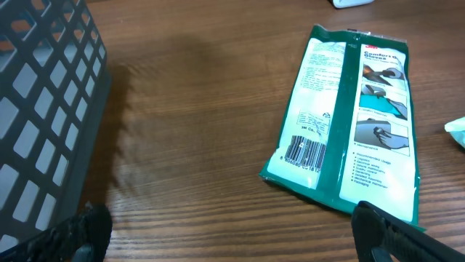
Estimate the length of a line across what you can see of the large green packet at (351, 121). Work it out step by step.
True span ≈ 13.2 cm
Edge pixels: (286, 110), (414, 133)
Span in pixels = √((414 − 286)² + (133 − 110)²) = 130 px
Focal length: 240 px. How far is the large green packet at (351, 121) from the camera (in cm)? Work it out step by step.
Depth = focal length × true span ÷ span in pixels = 240 × 13.2 ÷ 130 = 24.4 cm
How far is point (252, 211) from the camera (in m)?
0.221
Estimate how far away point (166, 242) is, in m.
0.211
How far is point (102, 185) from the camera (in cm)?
25.1
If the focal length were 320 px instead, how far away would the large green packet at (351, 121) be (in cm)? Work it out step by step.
Depth = focal length × true span ÷ span in pixels = 320 × 13.2 ÷ 130 = 32.5 cm
